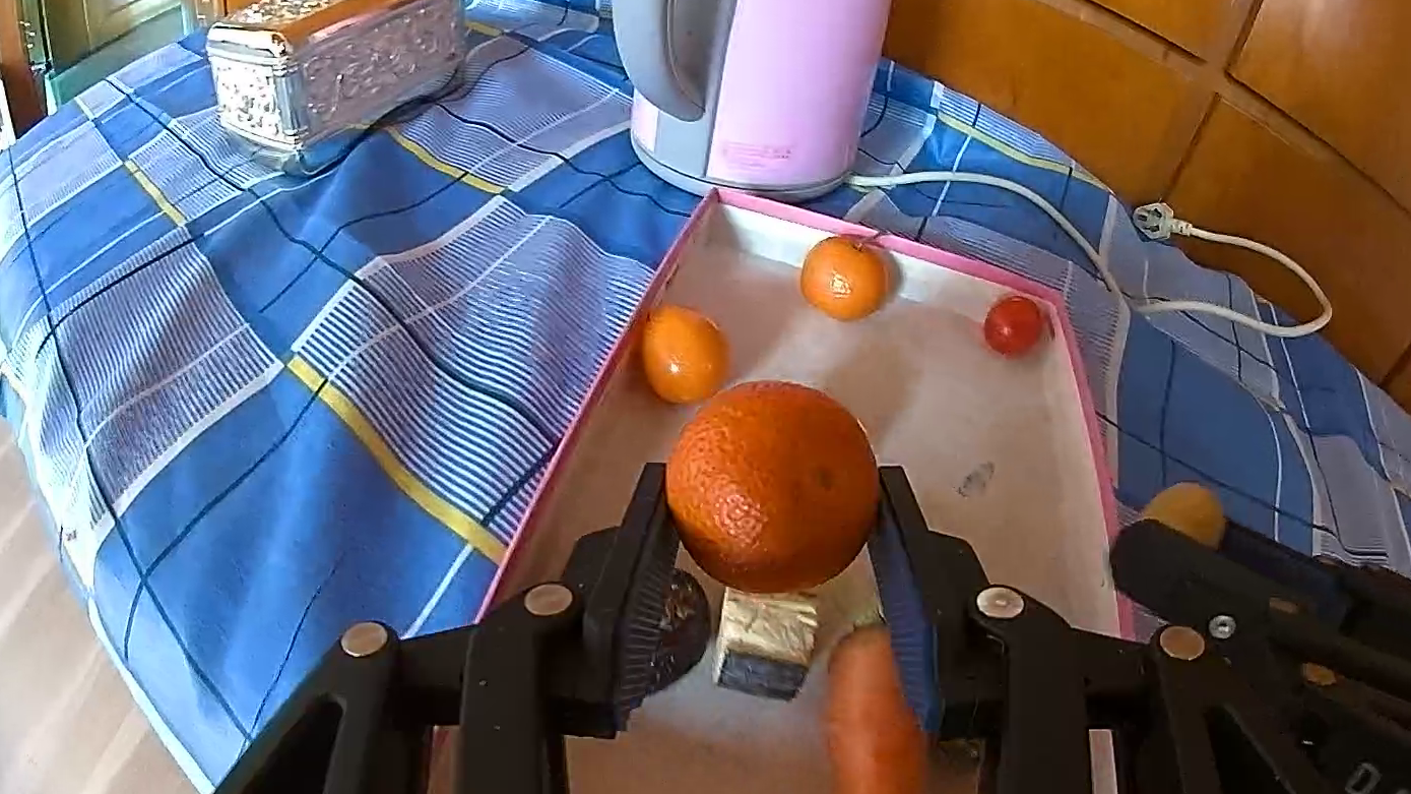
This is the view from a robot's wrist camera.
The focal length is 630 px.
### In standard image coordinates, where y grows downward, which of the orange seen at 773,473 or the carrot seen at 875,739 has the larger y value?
the carrot

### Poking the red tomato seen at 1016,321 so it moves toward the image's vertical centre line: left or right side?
right

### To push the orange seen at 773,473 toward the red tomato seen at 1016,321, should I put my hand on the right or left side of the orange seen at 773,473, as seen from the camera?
left

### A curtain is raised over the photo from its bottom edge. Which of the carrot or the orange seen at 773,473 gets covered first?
the carrot

